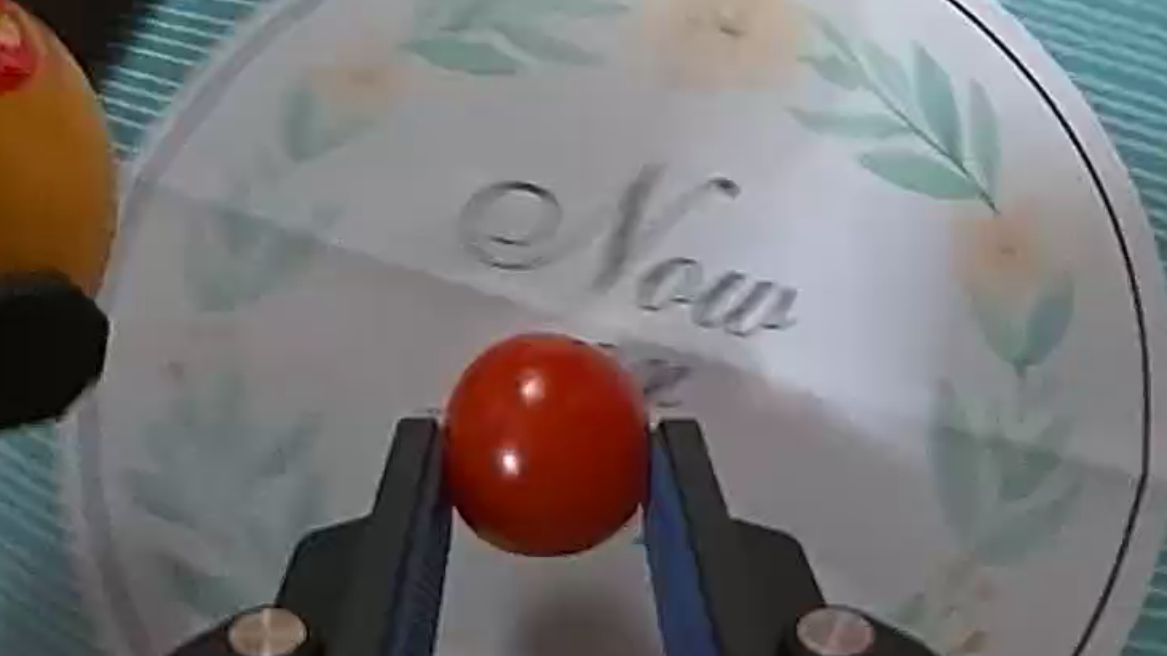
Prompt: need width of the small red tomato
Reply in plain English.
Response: The span of the small red tomato from edge to edge is 0.9 inches.

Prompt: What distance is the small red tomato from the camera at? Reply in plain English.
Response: The camera's distance to the small red tomato comes out to 4.2 inches.

